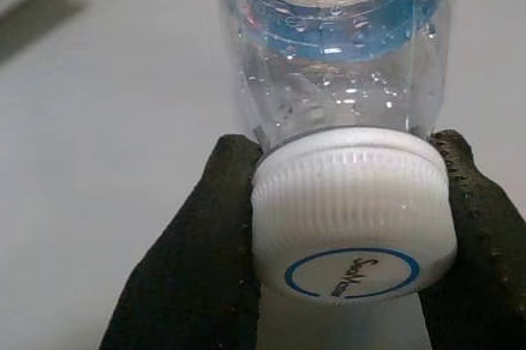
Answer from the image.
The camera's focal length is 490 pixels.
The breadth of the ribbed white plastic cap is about 0.028 m.
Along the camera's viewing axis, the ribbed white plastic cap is 0.065 m out.
